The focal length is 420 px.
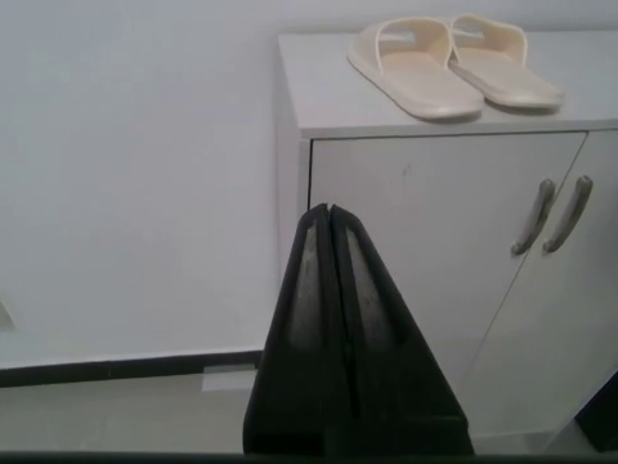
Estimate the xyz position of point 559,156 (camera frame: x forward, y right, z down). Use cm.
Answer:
(37.6, 22.0, -6.6)

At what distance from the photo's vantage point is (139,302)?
2.506 feet

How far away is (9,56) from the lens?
19.37 inches

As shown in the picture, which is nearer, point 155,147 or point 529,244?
point 529,244

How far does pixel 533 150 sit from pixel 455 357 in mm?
317

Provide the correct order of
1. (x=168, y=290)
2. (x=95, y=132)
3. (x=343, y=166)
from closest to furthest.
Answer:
(x=343, y=166) → (x=95, y=132) → (x=168, y=290)

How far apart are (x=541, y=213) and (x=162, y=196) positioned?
1.657 ft

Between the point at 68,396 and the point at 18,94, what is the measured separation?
2.081ft

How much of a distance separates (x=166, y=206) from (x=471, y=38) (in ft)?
1.552

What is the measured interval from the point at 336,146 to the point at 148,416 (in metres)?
0.770

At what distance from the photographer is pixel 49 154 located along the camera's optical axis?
1.870 ft

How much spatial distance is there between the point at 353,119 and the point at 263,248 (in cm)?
43.4

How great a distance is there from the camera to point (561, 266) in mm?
472

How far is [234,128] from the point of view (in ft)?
1.940

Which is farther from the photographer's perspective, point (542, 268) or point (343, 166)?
point (542, 268)

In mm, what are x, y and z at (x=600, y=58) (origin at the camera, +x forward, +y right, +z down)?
(495, 337, -200)

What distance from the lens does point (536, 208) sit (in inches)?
15.99

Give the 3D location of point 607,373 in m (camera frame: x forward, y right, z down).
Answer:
(0.659, 0.461, 0.219)

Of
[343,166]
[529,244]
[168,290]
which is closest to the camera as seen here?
[343,166]

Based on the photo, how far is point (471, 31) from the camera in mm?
417

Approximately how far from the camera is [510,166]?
373mm

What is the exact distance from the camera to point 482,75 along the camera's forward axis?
37.9 centimetres

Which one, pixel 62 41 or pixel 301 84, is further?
pixel 62 41
